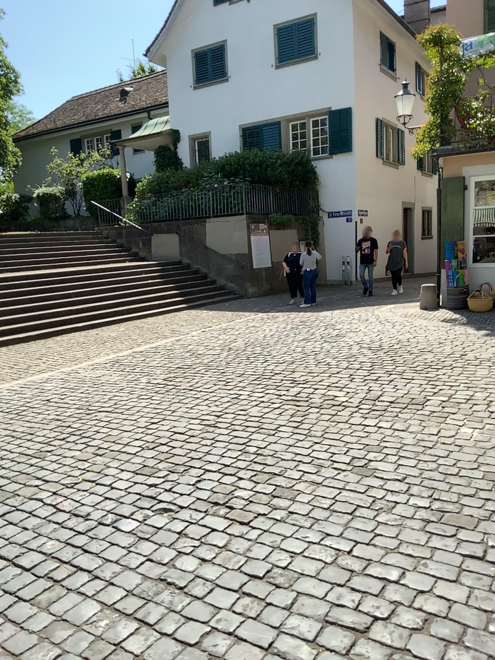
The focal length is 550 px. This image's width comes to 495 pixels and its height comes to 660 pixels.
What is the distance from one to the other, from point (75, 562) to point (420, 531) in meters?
1.82

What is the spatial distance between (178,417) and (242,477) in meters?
1.41

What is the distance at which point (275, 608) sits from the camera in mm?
2385

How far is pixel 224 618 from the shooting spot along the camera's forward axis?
2346mm

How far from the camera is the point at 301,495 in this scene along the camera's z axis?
3393 millimetres

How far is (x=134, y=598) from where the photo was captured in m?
2.55

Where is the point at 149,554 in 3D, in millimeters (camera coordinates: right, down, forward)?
(-519, 1186, 2871)

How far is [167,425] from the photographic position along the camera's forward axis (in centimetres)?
475

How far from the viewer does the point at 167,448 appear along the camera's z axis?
4.22 metres

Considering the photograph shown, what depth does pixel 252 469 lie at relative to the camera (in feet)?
12.4

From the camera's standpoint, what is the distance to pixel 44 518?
3305 millimetres

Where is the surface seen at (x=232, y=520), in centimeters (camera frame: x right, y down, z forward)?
(-9, 111, 315)

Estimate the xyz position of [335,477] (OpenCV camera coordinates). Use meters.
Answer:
(0.57, 0.97, 3.58)

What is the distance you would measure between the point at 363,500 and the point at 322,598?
918 mm

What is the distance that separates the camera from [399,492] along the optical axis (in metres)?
3.31
